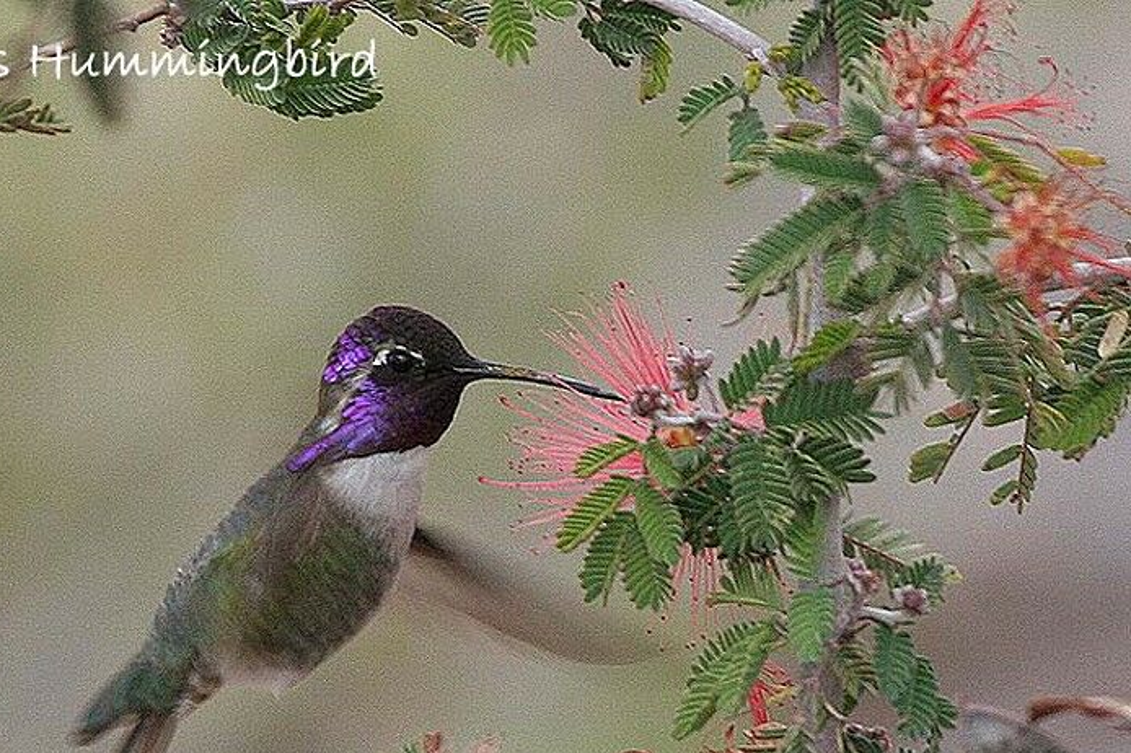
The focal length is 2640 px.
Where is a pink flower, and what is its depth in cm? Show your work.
Pixel: (603, 422)
Edge pixels: (558, 520), (629, 289)
Apparent size = √((629 - 558)² + (520 - 289)²) = 242 px
Physical size ≈ 2.5 cm
Depth = focal length · physical size / apparent size = 2640 · 2.5 / 242 = 27.3 cm
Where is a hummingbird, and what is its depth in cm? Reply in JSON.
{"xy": [299, 540], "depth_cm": 29.6}
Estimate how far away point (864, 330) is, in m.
0.245
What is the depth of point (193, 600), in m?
0.309
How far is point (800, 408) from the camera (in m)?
0.250
